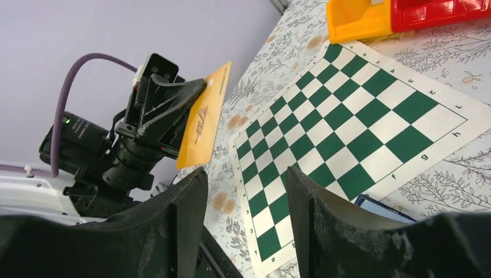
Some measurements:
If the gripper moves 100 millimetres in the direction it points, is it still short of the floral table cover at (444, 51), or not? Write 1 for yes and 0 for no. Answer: 1
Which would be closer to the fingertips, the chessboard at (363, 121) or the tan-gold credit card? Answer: the tan-gold credit card
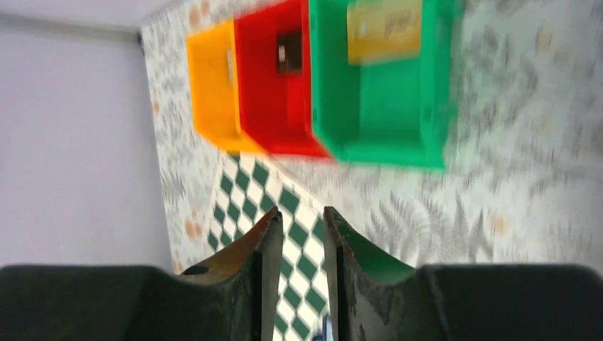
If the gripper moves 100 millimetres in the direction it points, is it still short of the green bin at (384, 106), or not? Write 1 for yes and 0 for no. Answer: 1
